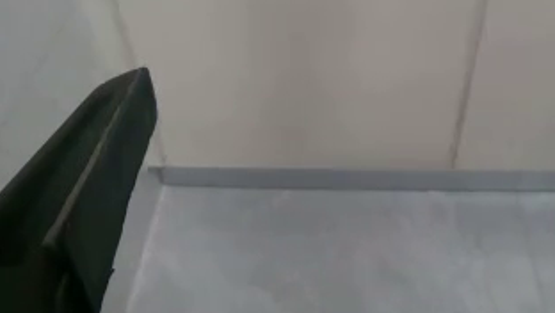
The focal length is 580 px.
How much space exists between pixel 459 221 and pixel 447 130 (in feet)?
0.599

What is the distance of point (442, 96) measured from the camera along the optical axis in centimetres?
65.4

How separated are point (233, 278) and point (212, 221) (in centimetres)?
9.4

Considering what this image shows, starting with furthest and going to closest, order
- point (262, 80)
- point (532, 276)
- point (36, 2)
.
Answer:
point (532, 276)
point (262, 80)
point (36, 2)

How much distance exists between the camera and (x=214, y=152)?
75.9cm

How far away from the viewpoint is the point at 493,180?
811mm

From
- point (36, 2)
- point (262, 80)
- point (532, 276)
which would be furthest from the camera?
point (532, 276)

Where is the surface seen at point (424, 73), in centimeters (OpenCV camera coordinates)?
(16.4, -9.2, 63.2)

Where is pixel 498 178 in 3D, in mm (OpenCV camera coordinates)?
(316, 32, 808)

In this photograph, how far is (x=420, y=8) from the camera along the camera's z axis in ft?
1.872

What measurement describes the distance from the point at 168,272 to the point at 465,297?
0.398m

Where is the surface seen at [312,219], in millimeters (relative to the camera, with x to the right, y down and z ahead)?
(52, 89, 841)

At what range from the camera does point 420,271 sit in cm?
78.4

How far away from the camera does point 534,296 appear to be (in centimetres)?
75.2

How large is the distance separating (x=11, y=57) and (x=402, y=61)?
1.247 ft

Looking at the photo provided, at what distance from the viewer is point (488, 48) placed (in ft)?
1.968

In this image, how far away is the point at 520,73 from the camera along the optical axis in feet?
2.036

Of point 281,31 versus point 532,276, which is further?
point 532,276

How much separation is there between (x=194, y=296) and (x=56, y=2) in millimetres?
416

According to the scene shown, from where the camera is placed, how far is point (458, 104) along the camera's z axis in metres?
0.662

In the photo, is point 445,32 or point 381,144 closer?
point 445,32

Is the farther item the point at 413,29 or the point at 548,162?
the point at 548,162

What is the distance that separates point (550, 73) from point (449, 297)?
1.055 ft
